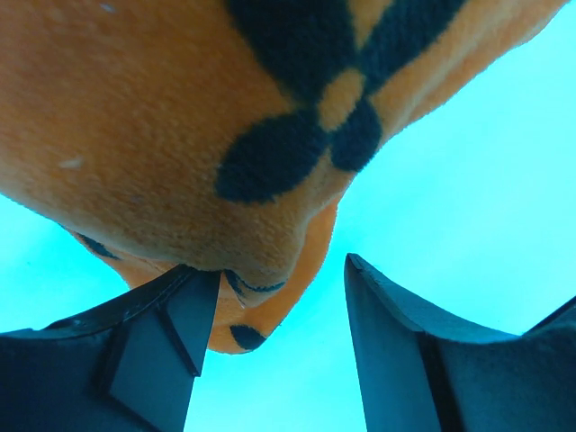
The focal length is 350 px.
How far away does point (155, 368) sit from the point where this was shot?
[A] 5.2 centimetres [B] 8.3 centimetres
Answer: B
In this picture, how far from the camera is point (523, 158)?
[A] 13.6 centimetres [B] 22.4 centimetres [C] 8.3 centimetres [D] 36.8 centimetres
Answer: B
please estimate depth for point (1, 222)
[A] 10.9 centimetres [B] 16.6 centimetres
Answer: B
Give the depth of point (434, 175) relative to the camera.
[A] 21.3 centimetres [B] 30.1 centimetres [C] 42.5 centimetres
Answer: A
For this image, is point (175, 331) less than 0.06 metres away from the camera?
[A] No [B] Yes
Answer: A
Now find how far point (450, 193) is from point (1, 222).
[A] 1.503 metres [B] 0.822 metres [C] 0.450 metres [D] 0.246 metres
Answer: D
